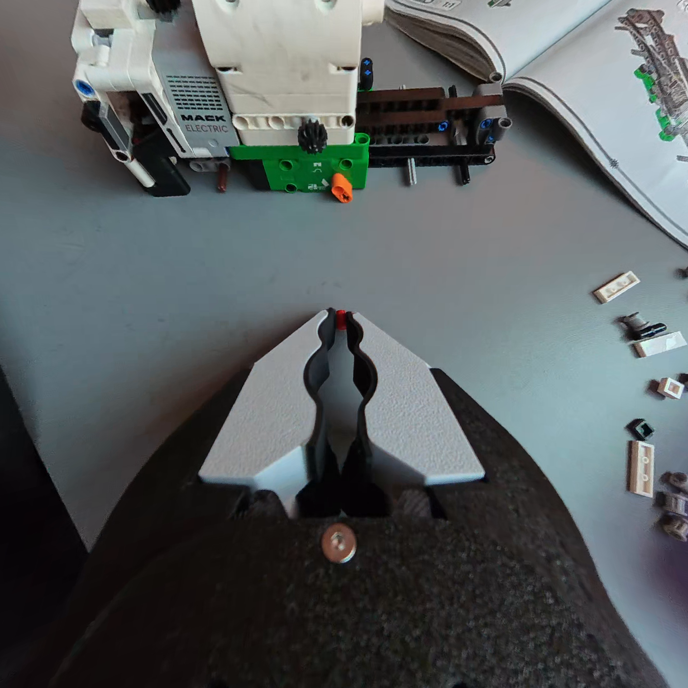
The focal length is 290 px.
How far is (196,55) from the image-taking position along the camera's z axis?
114 millimetres

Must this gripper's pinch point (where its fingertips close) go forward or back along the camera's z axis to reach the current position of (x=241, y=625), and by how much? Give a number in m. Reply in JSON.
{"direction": "back", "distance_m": 0.111}

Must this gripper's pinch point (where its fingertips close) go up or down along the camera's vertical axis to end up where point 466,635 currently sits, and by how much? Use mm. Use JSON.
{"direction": "down", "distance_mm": 56}

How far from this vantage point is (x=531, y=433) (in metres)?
0.143

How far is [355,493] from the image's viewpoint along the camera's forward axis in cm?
13.6

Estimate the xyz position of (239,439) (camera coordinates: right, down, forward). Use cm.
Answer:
(-2.6, 2.4, 7.2)

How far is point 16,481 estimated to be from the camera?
0.445 feet

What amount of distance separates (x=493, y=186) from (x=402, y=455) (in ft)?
0.592

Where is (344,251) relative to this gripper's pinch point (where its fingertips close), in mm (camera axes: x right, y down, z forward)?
(1, -38, 13)

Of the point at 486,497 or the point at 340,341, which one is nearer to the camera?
the point at 486,497

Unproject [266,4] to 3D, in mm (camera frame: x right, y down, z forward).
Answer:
(-26, -113, 96)

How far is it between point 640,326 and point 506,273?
7.1cm

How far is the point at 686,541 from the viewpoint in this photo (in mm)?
132

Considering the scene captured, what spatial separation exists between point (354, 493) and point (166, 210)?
0.617ft

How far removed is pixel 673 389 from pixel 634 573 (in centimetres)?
8.9

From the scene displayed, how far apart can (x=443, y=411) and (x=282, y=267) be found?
12.0cm

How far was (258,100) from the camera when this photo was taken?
0.400ft

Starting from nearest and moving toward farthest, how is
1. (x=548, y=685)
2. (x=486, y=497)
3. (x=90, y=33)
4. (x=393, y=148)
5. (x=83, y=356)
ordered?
1. (x=548, y=685)
2. (x=486, y=497)
3. (x=90, y=33)
4. (x=83, y=356)
5. (x=393, y=148)

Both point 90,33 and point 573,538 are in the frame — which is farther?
point 90,33

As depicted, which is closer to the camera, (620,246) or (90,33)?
(90,33)

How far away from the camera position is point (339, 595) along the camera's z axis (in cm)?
4.4

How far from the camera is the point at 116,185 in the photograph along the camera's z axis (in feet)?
0.571

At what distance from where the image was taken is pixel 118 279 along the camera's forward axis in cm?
16.0

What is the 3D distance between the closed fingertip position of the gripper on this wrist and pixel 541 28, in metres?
0.227

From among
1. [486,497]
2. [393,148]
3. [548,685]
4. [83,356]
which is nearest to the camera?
[548,685]

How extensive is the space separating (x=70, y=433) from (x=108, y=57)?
0.163 metres

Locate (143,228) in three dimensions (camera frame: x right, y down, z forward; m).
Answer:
(-0.116, -0.067, 0.167)
